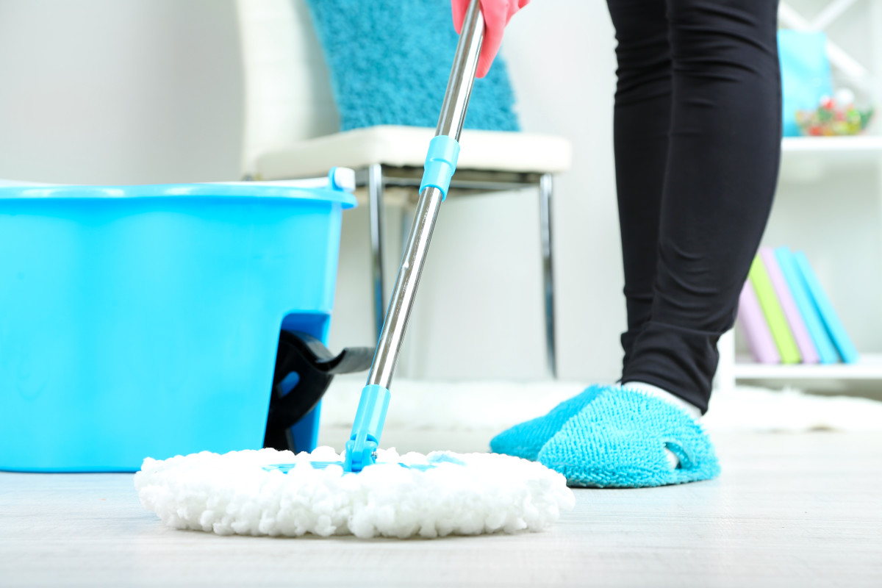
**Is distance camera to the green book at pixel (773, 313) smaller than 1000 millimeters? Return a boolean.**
false

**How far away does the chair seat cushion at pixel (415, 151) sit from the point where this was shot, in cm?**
Close to 221.3 centimeters.

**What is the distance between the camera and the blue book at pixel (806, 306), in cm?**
Somewhere near 239.8 centimeters.

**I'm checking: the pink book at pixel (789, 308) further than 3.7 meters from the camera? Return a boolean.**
false

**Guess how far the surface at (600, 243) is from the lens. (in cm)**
Close to 271.8 centimeters.

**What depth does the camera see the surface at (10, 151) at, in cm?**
Looks like 267.1 centimeters.

